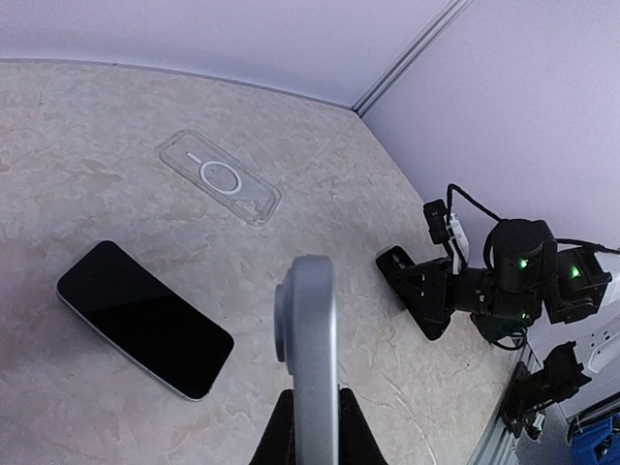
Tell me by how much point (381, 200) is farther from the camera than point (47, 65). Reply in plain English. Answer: It's 30.4 cm farther away.
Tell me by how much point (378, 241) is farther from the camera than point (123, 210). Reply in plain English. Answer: It's 23.8 cm farther away.
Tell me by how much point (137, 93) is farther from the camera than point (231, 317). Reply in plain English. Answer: It's 9.7 cm farther away.
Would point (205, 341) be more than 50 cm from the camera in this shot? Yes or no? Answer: no
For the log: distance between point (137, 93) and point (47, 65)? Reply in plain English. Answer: The distance is about 14.0 cm.
